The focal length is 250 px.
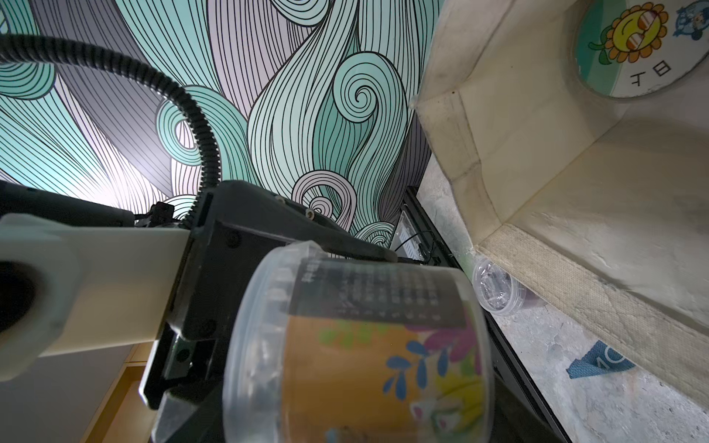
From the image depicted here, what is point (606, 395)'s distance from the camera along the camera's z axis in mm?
234

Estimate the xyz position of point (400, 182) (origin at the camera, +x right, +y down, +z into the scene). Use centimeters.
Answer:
(11.0, -9.6, 69.4)

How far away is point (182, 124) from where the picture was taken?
0.515 metres

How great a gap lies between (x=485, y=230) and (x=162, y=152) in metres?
0.646

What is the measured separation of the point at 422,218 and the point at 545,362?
0.356m

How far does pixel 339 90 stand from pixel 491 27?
45.5cm

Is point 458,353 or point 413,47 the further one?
point 413,47

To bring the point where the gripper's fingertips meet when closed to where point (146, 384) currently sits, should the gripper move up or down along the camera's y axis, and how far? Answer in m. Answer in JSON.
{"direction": "down", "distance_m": 0.020}

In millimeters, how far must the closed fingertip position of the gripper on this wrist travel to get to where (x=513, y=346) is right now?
331

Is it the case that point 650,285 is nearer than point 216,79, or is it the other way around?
point 650,285

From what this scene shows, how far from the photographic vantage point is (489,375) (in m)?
0.061

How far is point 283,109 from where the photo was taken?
54.7cm

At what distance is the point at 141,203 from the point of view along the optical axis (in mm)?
582

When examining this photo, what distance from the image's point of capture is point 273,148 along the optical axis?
58.4 centimetres

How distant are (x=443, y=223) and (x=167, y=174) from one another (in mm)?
622

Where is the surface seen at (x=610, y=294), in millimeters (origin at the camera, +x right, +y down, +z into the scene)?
(148, 42, 148)

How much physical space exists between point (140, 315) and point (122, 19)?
0.572 meters

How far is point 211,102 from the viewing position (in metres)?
0.517

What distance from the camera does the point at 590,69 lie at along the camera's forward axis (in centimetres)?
21.0

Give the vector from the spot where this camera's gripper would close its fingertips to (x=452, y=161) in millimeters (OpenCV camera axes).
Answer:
(66, -90, 87)

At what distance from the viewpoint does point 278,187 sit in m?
0.635

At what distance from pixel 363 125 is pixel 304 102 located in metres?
0.144

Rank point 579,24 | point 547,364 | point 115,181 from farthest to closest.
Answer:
1. point 115,181
2. point 547,364
3. point 579,24

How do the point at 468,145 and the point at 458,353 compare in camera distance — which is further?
the point at 468,145

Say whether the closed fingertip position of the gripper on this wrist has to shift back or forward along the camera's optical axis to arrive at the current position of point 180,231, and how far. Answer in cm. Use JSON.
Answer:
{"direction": "forward", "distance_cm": 2.7}

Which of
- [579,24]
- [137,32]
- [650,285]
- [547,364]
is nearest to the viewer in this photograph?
[650,285]

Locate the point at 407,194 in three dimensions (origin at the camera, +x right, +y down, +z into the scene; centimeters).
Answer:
(13.1, -6.4, 69.7)
